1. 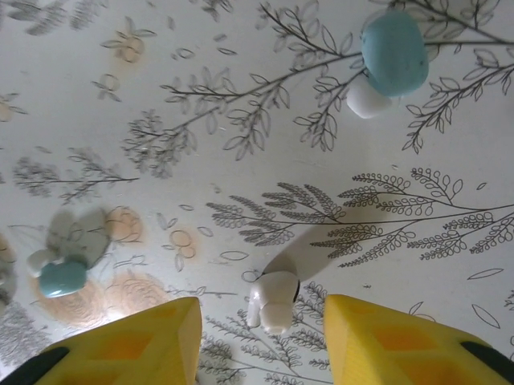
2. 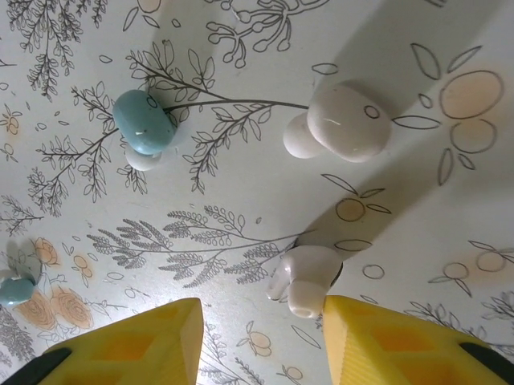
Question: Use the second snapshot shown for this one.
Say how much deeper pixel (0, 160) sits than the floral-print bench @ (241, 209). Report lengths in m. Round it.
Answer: 0.04

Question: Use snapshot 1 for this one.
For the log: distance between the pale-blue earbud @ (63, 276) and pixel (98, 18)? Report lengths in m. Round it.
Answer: 0.11

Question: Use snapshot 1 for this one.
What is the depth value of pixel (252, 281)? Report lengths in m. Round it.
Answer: 0.13

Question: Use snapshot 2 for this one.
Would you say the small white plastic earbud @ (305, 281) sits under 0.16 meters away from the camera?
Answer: Yes

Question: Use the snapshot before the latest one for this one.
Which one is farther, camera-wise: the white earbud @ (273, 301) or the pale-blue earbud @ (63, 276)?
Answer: pale-blue earbud

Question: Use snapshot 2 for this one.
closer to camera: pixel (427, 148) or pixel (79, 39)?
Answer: pixel (427, 148)

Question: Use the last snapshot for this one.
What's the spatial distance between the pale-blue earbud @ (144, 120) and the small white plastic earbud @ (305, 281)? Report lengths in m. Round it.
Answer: 0.07

